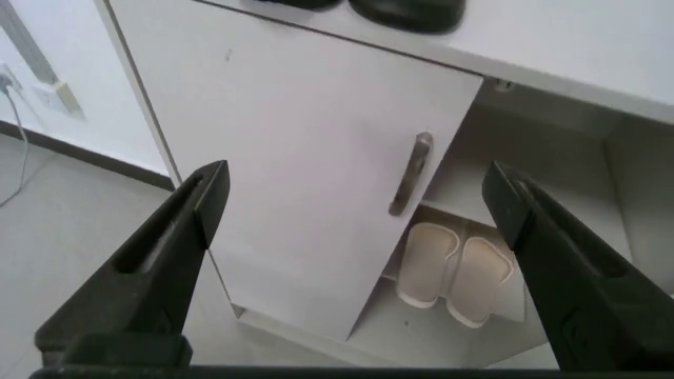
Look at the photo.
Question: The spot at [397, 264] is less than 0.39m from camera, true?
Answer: No.

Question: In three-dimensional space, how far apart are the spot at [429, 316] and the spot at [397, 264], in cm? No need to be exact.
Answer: That's roughly 22cm.

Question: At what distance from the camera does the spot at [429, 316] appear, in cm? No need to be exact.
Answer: About 72cm from the camera.

